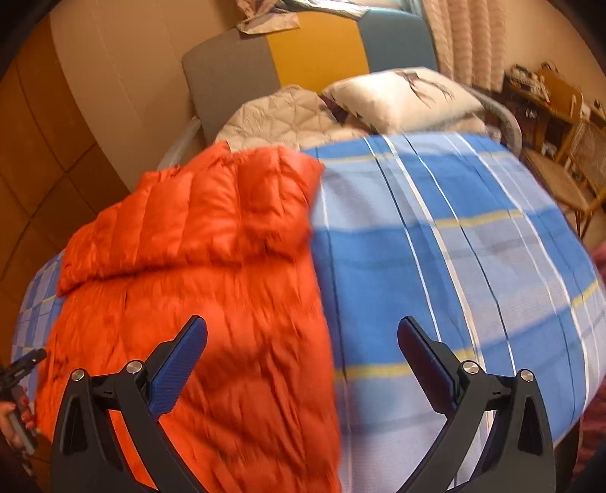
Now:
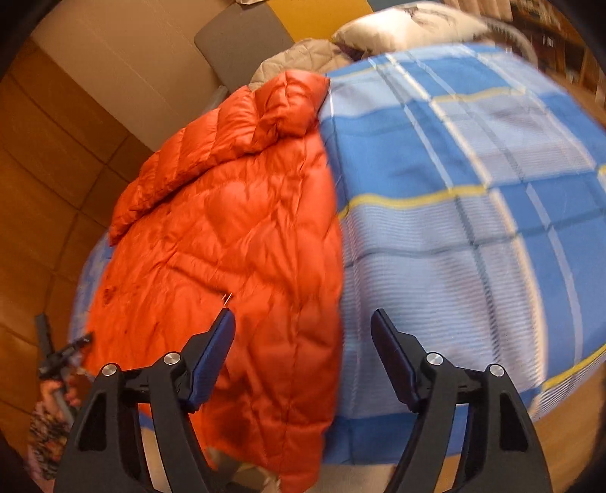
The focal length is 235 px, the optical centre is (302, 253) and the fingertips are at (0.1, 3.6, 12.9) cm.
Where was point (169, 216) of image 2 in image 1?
[129, 312]
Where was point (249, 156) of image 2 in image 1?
[227, 268]
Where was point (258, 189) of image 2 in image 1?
[242, 327]
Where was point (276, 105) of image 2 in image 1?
[267, 207]
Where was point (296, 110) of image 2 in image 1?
[292, 226]
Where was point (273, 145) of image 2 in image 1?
[258, 261]
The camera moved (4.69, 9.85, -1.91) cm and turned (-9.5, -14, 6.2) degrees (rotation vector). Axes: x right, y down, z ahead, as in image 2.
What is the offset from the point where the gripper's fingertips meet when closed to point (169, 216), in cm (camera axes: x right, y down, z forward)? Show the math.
In image 1: (129, 312)
Lens distortion: too large to triangulate
Depth by eye ≈ 28.5 cm
Right of the camera ≈ -18.5 cm
Down from the camera ≈ -5.1 cm
From the fingertips = (right, down, depth) - fingertips = (-18.5, -5.1, 28.5) - (0.1, 3.6, 12.9) = (-18.6, -8.7, 15.6) cm
If I closed now, would that point be between the fingertips? no
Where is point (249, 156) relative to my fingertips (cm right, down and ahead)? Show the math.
In image 1: (227, 268)
Lens distortion: too large to triangulate
Depth by eye ≈ 26.8 cm
Right of the camera ≈ -6.6 cm
Down from the camera ≈ -11.9 cm
From the fingertips = (right, down, depth) - fingertips = (-6.6, -11.9, 26.8) - (0.1, 3.6, 12.9) = (-6.7, -15.5, 13.9) cm
If I closed now, would that point be between the fingertips? no
